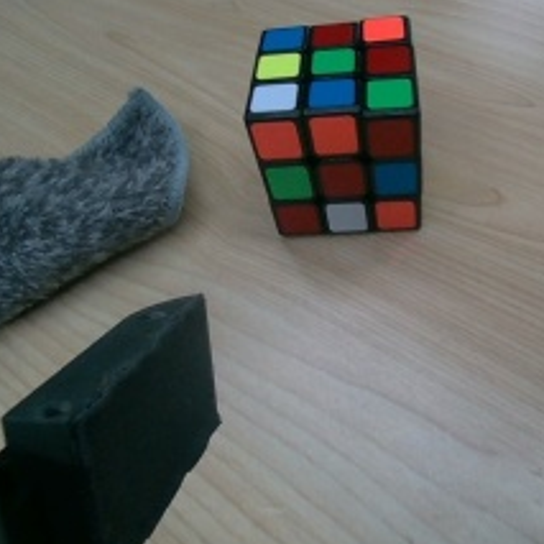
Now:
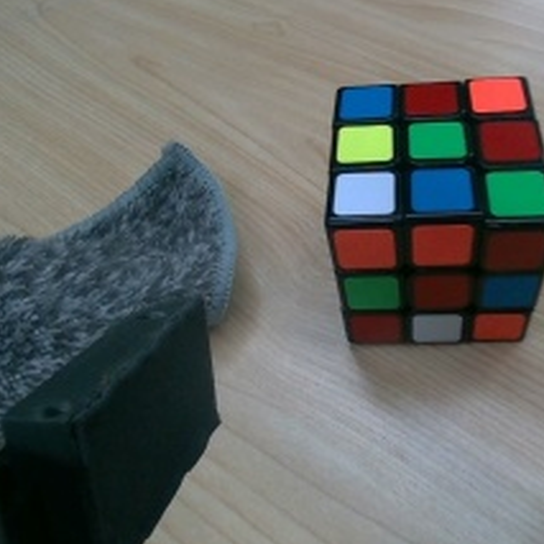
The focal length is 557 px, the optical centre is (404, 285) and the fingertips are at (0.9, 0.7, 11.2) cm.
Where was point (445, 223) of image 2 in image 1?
[333, 115]
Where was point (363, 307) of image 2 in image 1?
[285, 197]
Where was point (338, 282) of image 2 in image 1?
[261, 174]
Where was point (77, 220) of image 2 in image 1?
[60, 157]
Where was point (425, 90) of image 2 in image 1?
[329, 29]
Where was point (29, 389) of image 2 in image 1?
[23, 263]
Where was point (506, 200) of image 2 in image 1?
[380, 98]
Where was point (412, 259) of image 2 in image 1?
[314, 148]
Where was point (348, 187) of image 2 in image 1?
[263, 94]
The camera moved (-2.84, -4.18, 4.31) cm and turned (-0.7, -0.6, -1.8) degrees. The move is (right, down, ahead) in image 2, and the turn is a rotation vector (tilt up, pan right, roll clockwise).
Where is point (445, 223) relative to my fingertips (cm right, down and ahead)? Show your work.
Same point in image 1: (333, 115)
Lens distortion: small
With the camera's turn undone = (333, 115) rotated by (0.7, 0.6, 1.8) degrees = (344, 106)
Shift in y = 106 - 223 = -117 px
Pixels from centre = 106 - 285 = -179 px
Depth = (focal length · move down - pixels from centre · move ahead) / shift = (557 · (-4.18) - (-179) · 4.31) / (-117) = (-2328.26 - (-771.49)) / (-117) = -1556.77 / (-117) = 13.3 cm
Right of the camera = (x - centre x) · depth / focal length = (445 - 404) · 13.3 / 557 = 1.0 cm
Down from the camera = (y - centre y) · depth / focal length = (223 - 285) · 13.3 / 557 = -1.5 cm
From the fingertips = (right, down, depth) - fingertips = (1.0, -1.5, 13.3) - (0.9, 0.7, 11.2) = (0.1, -2.2, 2.1) cm
Between the fingers? no
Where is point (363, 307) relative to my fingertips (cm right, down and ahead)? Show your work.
Same point in image 1: (285, 197)
Lens distortion: small
With the camera's turn undone = (285, 197) rotated by (0.7, 0.6, 1.8) degrees = (294, 187)
Shift in y = 187 - 307 = -120 px
Pixels from centre = 187 - 285 = -98 px
Depth = (focal length · move down - pixels from centre · move ahead) / shift = (557 · (-4.18) - (-98) · 4.31) / (-120) = (-2328.26 - (-422.38)) / (-120) = -1905.88 / (-120) = 15.9 cm
Right of the camera = (x - centre x) · depth / focal length = (363 - 404) · 15.9 / 557 = -1.2 cm
Down from the camera = (y - centre y) · depth / focal length = (307 - 285) · 15.9 / 557 = 0.6 cm
From the fingertips = (right, down, depth) - fingertips = (-1.2, 0.6, 15.9) - (0.9, 0.7, 11.2) = (-2.1, -0.1, 4.7) cm
Between the fingers? no
